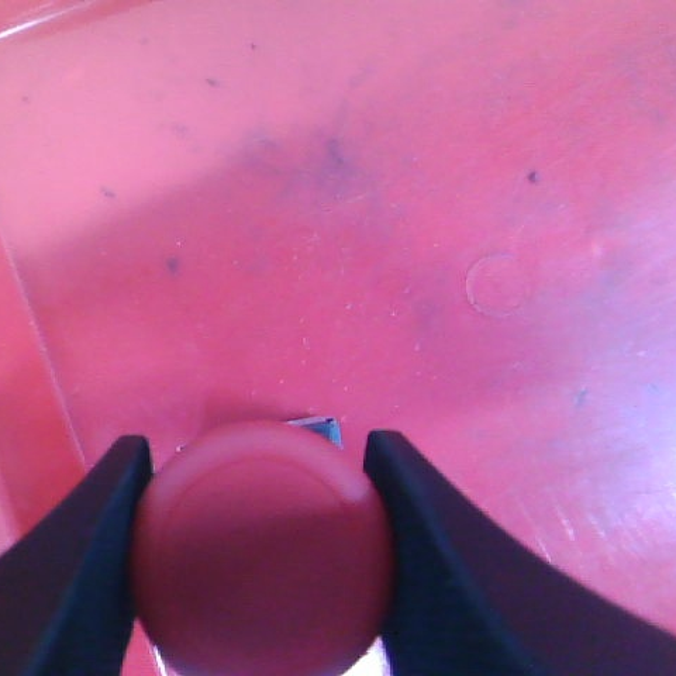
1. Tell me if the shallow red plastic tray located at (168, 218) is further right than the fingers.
no
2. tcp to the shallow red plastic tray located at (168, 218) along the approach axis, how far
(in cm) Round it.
9 centimetres from the fingertips.
